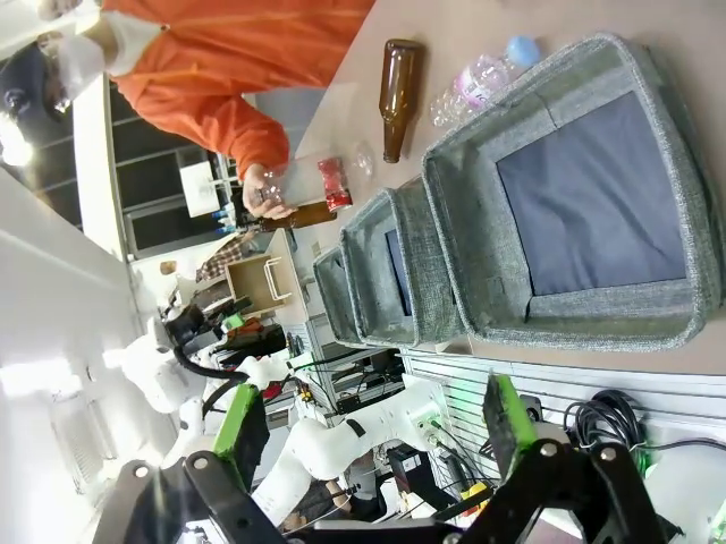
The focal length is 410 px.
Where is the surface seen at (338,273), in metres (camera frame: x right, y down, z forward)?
(-0.066, -0.018, 1.081)

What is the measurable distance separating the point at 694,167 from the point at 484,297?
284 mm

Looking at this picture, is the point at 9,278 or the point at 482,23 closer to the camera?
the point at 482,23

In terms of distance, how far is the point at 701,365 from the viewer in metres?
0.266

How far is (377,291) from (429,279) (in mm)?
290

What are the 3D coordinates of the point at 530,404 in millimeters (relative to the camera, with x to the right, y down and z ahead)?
(317, 235, 716)

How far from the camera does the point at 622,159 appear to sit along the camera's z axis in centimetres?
29.4

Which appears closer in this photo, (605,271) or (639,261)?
(639,261)

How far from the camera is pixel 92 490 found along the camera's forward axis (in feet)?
6.971

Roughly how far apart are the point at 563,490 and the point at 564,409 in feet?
2.111

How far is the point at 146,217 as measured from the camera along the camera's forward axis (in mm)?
5463

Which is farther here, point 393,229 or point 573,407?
point 393,229

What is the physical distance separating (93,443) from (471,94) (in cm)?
331.4

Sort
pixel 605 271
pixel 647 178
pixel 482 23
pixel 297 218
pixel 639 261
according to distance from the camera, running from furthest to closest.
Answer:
pixel 297 218 > pixel 482 23 > pixel 605 271 > pixel 639 261 > pixel 647 178

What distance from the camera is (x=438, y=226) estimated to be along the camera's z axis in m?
0.452

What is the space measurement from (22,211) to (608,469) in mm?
3391

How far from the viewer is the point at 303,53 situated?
758 millimetres

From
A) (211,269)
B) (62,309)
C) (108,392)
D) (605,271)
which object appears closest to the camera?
(605,271)

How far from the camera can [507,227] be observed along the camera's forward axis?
45.6 cm

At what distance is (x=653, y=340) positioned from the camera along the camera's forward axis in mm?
236

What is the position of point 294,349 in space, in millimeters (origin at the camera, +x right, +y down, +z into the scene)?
(-478, 477, 2791)

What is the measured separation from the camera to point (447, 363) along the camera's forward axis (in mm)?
973

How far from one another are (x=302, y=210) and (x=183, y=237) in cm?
525.3
